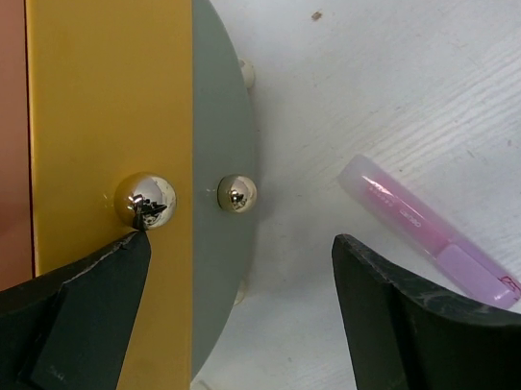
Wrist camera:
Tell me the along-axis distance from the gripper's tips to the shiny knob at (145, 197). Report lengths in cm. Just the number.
0.7

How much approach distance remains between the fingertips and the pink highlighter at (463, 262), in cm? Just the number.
2.1

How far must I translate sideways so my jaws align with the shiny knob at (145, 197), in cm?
left: 3.4

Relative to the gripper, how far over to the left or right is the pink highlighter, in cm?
right: 12.0

